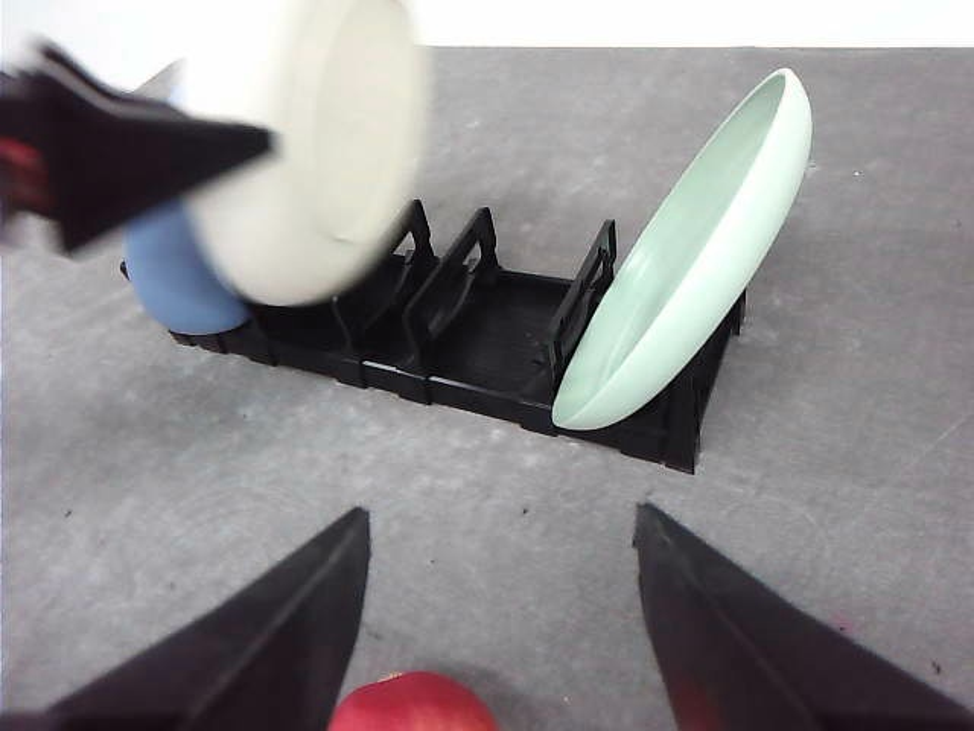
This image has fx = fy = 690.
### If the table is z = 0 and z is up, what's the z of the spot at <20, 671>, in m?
0.000 meters

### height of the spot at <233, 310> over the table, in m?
0.052 meters

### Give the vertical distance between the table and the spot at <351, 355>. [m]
0.026 meters

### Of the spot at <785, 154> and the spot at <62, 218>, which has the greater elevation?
The spot at <62, 218>

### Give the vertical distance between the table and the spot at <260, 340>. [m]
0.023 meters

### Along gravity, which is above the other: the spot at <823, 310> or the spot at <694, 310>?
The spot at <694, 310>

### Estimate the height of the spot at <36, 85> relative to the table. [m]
0.250 meters

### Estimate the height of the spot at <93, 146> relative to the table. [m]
0.226 meters

